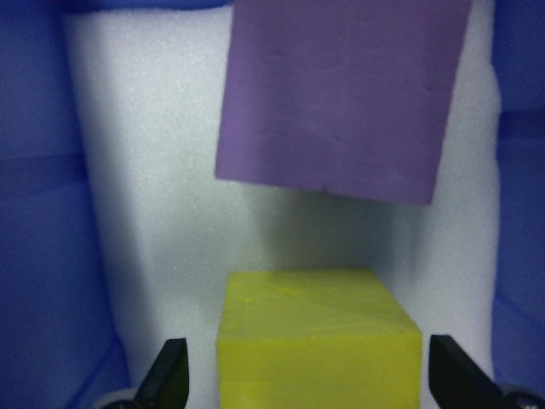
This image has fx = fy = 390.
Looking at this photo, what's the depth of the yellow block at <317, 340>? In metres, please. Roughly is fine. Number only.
0.12
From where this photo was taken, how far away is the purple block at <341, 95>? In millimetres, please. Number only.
102
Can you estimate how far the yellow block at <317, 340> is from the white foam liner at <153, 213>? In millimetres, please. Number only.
87
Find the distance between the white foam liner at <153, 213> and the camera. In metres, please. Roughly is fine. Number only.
0.16
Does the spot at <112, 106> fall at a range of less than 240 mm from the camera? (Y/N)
Y.
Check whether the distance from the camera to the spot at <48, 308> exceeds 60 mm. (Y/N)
Y.
